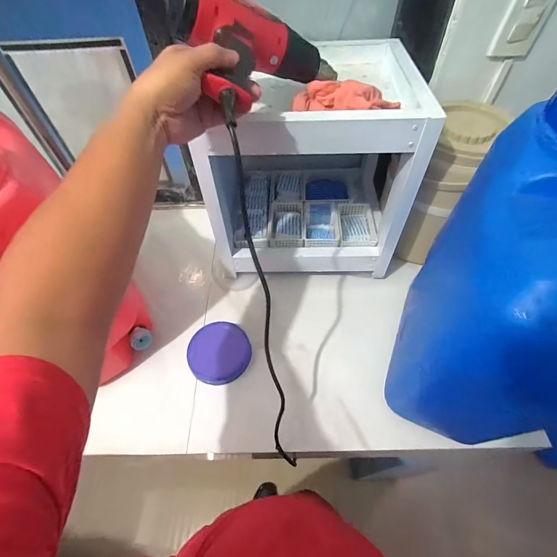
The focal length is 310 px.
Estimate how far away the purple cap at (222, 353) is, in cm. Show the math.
Endpoints: (186, 353), (251, 353)
Actual size ≈ 12.4 cm
Size in the image = 251 − 186 = 65 px
Depth = focal length × actual size / size in the image = 310 × 12.4 / 65 = 59.1 cm
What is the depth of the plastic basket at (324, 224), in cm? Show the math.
Endpoints: (322, 201), (322, 246)
Actual size ≈ 10.0 cm
Size in the image = 246 − 201 = 45 px
Depth = focal length × actual size / size in the image = 310 × 10.0 / 45 = 68.9 cm
